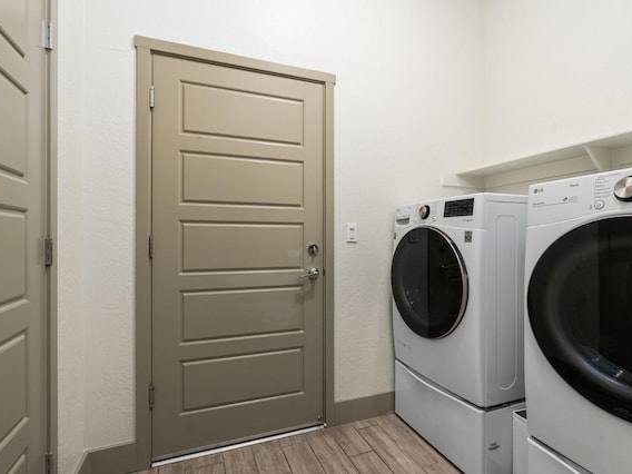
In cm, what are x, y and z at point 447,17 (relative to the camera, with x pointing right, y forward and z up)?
(92, 214, 153)

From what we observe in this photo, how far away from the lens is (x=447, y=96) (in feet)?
7.02

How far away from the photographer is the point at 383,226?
6.45 ft

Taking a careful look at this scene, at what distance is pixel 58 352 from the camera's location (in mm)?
1201

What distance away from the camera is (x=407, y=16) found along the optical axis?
2039 mm

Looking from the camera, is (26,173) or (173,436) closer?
(26,173)

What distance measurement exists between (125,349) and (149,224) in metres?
0.61

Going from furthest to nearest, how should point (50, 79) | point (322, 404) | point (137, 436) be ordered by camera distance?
1. point (322, 404)
2. point (137, 436)
3. point (50, 79)

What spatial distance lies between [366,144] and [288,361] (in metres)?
1.38

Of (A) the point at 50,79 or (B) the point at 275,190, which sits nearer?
(A) the point at 50,79

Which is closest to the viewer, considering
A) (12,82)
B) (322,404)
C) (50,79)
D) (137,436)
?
(12,82)

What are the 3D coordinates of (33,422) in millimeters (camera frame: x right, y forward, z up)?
(-948, 1076, -624)

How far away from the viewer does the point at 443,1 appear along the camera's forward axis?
6.97 feet

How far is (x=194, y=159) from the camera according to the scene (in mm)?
1622

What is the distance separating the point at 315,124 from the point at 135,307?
136 centimetres

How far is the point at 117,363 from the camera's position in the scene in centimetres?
150

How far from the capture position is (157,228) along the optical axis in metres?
1.56

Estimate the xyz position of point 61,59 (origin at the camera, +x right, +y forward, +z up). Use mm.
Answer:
(-981, 1233, 687)

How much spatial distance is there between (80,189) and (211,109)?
2.36ft

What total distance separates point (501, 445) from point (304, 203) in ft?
4.95

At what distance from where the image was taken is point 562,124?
5.71 feet

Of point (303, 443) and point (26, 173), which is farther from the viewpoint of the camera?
point (303, 443)

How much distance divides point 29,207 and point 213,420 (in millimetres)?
1271
